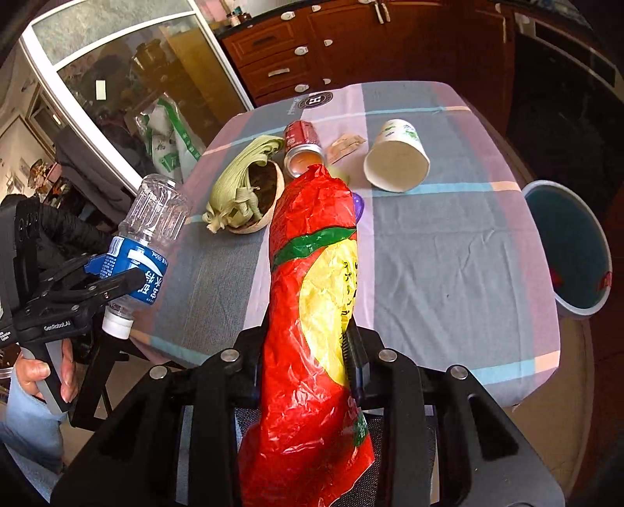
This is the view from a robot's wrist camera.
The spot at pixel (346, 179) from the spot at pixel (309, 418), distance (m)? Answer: About 0.273 metres apart.
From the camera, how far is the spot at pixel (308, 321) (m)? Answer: It's about 0.083 metres away.
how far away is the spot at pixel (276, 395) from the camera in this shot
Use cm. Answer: 6.9 centimetres or so.
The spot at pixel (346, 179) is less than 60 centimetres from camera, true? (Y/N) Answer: Y.
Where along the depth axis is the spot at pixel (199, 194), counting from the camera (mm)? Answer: 406 millimetres.
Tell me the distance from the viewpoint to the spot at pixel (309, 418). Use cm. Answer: About 6.8 centimetres.
